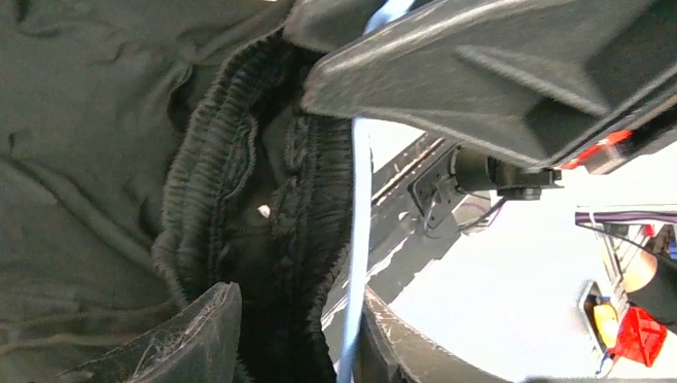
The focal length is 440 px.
Range to the spot at pixel (81, 1) (mm)?
Answer: 350 millimeters
Say whether the spot at pixel (619, 96) is located less than 210 millimeters from the camera that shot this. Reply YES or NO.
Answer: YES
The spot at pixel (425, 341) or the spot at pixel (595, 54): which one is farther away from the camera?
Answer: The spot at pixel (595, 54)
Could you estimate how far the spot at pixel (110, 91) is from the camera (mm)?
Answer: 360 millimeters
